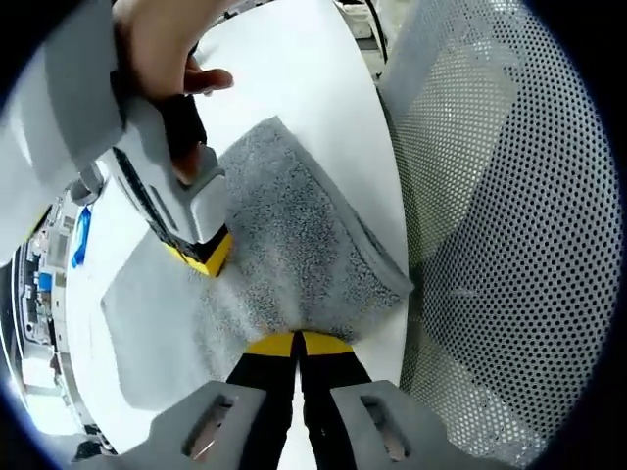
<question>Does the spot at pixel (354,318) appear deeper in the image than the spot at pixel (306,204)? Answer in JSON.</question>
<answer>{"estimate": false}</answer>
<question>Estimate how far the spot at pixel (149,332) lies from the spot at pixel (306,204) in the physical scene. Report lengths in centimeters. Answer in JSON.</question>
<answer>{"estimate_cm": 21.1}</answer>
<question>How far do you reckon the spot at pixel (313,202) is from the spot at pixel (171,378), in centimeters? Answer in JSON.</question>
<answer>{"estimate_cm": 21.4}</answer>
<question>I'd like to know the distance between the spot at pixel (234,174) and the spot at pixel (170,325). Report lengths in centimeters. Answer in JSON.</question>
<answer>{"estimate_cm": 15.1}</answer>
